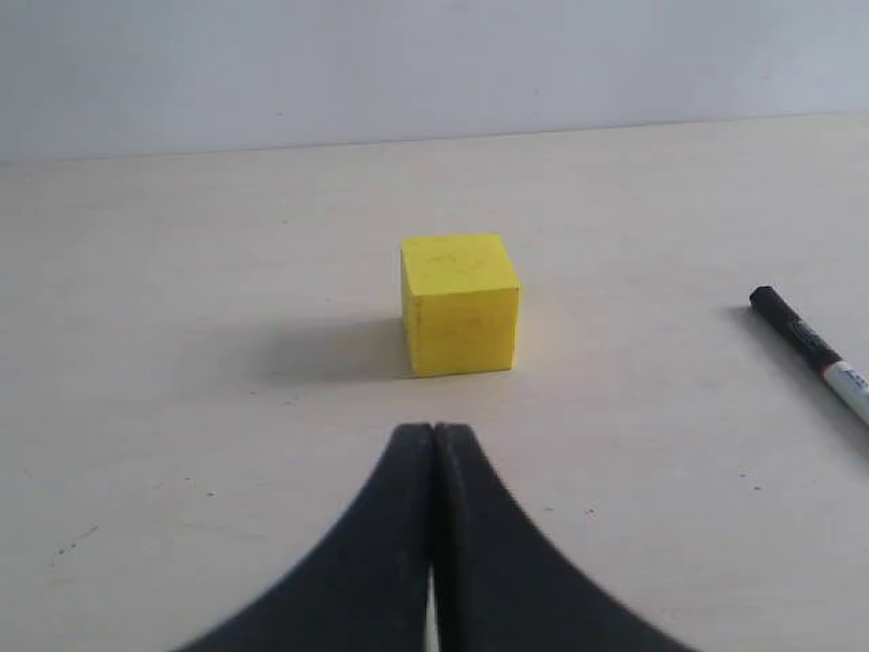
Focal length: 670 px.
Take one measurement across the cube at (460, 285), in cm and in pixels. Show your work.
Physical size ≈ 8.0 cm
Opposite edges: (458, 236), (465, 374)
Size in pixels = √((465 - 458)² + (374 - 236)²) = 138 px
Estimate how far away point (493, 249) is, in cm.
38.2
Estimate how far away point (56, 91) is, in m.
0.571
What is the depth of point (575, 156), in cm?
61.4
